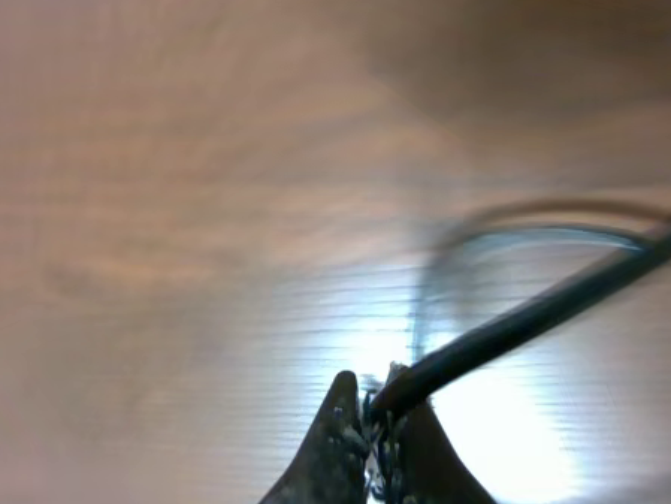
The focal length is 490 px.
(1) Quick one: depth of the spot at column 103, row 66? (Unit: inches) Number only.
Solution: 7.7
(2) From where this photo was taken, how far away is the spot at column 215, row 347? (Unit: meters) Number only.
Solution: 0.210
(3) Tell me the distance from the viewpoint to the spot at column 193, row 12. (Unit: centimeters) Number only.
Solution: 17.9
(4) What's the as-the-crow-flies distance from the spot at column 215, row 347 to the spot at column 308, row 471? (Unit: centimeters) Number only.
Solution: 15.4
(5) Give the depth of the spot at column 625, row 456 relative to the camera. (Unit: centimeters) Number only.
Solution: 16.8
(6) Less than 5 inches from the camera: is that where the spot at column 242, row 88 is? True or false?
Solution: false
